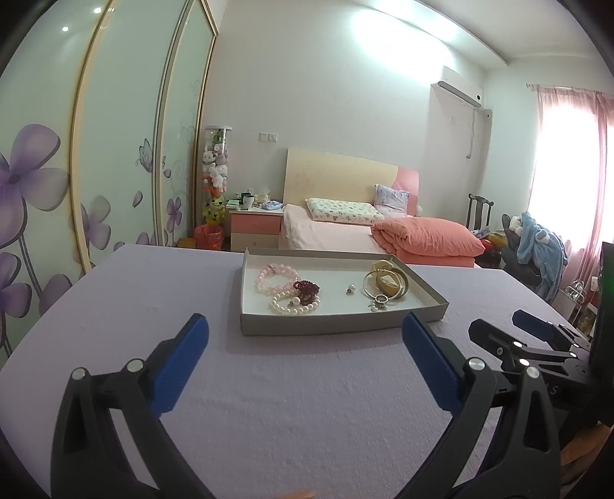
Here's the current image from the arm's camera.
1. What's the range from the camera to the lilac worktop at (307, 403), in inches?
7.7 inches
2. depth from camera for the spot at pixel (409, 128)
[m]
2.189 metres
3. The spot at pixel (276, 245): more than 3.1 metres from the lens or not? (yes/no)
no
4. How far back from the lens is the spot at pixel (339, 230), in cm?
175.0 centimetres
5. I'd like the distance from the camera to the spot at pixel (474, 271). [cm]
57.9 centimetres
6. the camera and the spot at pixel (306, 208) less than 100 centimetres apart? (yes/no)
no
